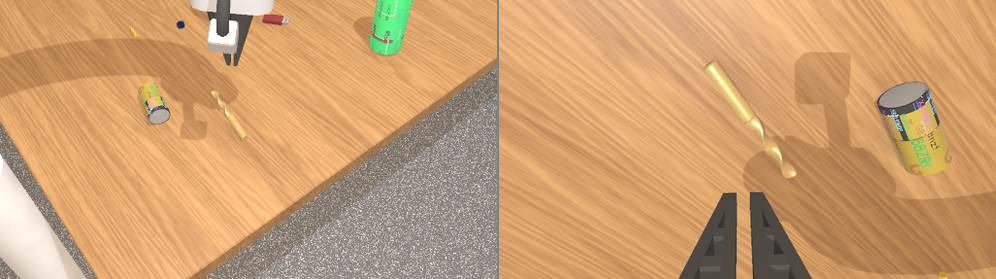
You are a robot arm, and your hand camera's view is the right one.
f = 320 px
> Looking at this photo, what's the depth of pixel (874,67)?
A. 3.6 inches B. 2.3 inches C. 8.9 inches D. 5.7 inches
C
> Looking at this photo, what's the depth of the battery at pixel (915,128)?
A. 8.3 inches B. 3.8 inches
A
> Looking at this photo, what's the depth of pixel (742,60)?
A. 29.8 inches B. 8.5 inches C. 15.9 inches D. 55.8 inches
B
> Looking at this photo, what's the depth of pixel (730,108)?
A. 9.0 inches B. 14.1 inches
A
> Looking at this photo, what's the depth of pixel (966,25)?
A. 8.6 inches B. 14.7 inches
A
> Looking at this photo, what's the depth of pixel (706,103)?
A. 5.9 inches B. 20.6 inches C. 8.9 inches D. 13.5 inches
C
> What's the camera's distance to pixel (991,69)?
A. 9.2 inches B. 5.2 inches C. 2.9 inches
A
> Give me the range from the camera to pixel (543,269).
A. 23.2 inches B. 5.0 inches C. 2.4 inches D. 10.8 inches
D
